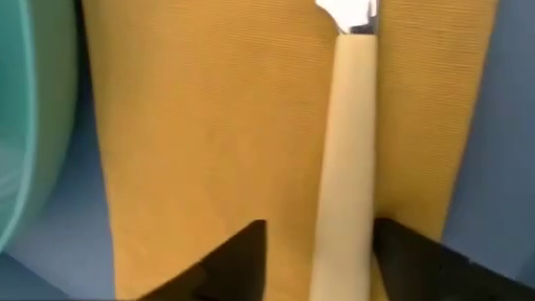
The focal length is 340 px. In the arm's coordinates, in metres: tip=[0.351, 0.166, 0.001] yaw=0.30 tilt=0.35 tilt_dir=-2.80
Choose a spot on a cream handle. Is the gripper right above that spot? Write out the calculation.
Cream handle: pixel (344, 194)
Going straight down, the gripper lands at: (321, 231)
Error right in the image ≈ 0.009 m
Error up in the image ≈ 0.020 m
Image right, in the arm's axes = (cos(yaw), sin(yaw)) = (cos(0.30), sin(0.30)) = (0.955, 0.296)
Image up, in the arm's axes = (-sin(yaw), cos(yaw)) = (-0.296, 0.955)
Move = error right · image right + error up · image up = 0.009 · (0.955, 0.296) + 0.020 · (-0.296, 0.955) = (0.003, 0.022) m
Goal = tip + move = (0.351, 0.166) + (0.003, 0.022) = (0.354, 0.188) m
Length of the move = √(0.003² + 0.022²) = 0.022 m
Lined up (within 0.02 m)? 0.022 ≥ 0.02, so no
